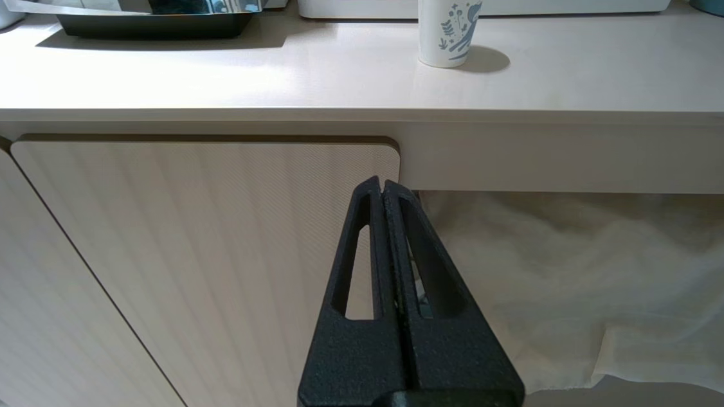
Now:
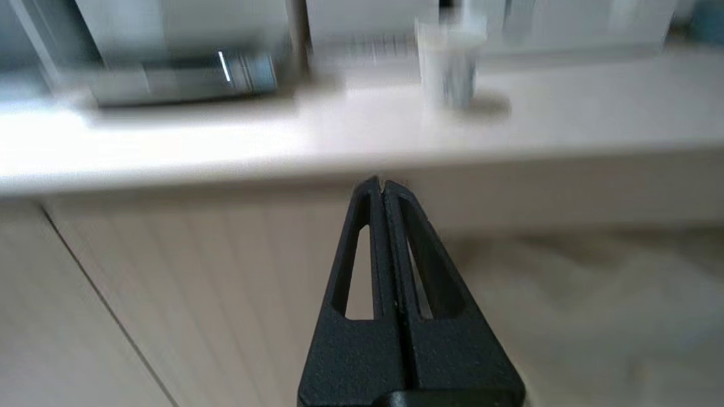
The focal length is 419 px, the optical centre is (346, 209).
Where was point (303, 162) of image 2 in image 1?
[288, 109]
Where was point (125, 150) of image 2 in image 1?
[94, 84]
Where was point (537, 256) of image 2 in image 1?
[517, 221]
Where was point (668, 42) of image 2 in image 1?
[671, 9]
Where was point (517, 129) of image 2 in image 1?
[514, 88]
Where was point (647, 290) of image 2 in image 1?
[619, 259]
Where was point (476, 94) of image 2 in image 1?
[474, 48]
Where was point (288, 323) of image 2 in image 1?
[265, 275]
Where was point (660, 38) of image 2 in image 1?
[666, 3]
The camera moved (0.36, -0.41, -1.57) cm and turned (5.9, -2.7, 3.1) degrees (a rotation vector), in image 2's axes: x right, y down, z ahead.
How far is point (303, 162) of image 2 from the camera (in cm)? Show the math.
Same point in image 1: (288, 109)
Lens distortion: small
Without the rotation = (288, 109) rotated by (-5.9, 2.7, -3.1) degrees = (305, 157)
Shift in y = 157 − 162 = -5 px, too small to triangulate
Depth by eye ≈ 42.9 cm
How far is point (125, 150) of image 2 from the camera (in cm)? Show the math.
Same point in image 1: (94, 84)
Lens distortion: small
Without the rotation = (94, 84) rotated by (-5.9, 2.7, -3.1) degrees = (121, 145)
Shift in y = 145 − 150 = -5 px, too small to triangulate
Depth by eye ≈ 49.2 cm
